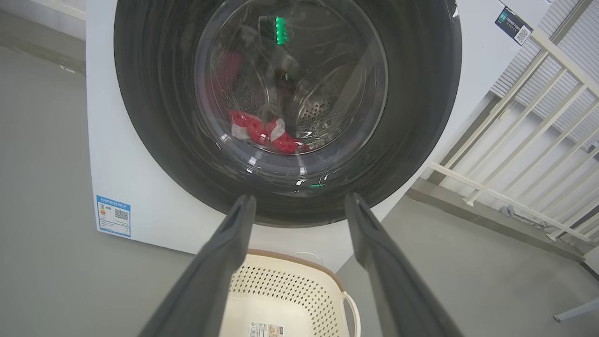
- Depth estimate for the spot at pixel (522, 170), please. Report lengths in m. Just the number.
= 1.296
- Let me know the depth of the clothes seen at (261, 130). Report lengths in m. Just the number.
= 0.479
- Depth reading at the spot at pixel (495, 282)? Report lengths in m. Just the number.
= 1.018
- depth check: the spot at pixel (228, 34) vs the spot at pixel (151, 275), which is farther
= spot at pixel (151, 275)
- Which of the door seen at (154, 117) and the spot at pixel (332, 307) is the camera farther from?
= spot at pixel (332, 307)
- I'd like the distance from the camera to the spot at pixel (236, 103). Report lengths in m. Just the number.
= 0.447
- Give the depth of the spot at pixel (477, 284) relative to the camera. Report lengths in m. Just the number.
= 0.962
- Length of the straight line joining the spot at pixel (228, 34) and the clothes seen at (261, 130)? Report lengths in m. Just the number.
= 0.188
